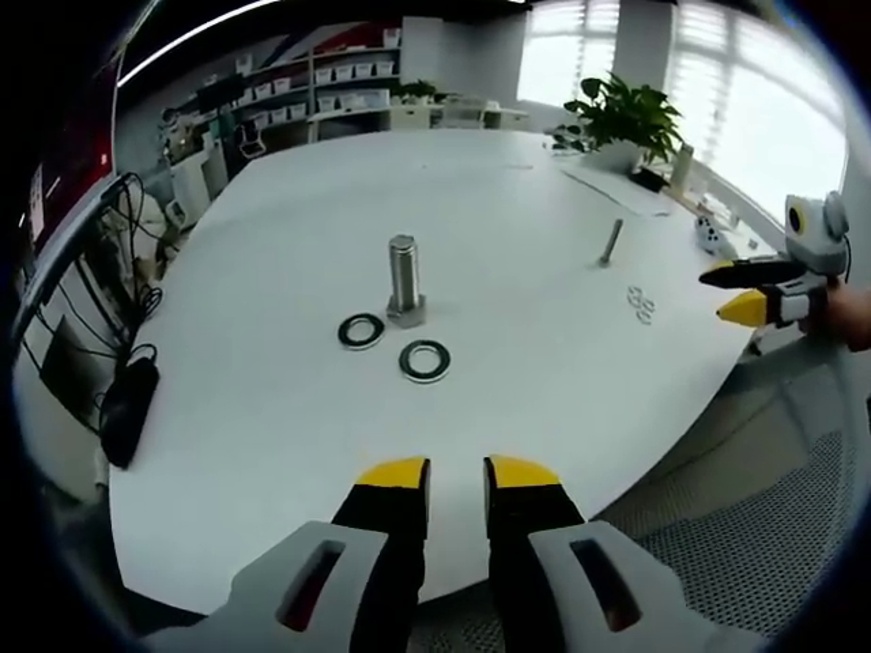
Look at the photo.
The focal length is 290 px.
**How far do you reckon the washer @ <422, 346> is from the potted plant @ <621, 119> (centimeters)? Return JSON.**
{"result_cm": 97.0}

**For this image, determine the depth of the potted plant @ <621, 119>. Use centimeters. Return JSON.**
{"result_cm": 60.8}

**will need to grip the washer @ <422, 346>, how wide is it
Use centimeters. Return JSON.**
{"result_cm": 3.6}

